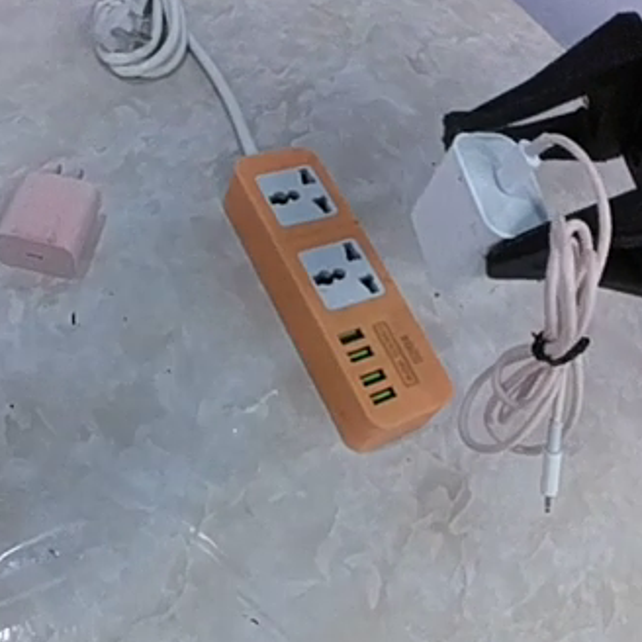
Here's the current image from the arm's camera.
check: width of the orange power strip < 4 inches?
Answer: yes
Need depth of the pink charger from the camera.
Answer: about 12.0 inches
